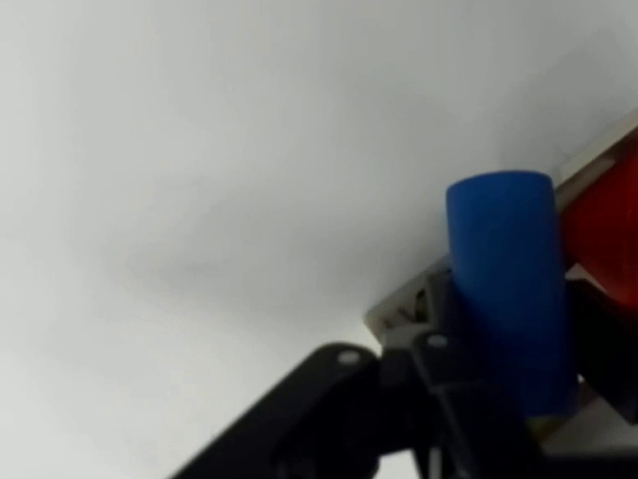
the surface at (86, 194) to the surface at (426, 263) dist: 14 centimetres
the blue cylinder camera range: 15 centimetres
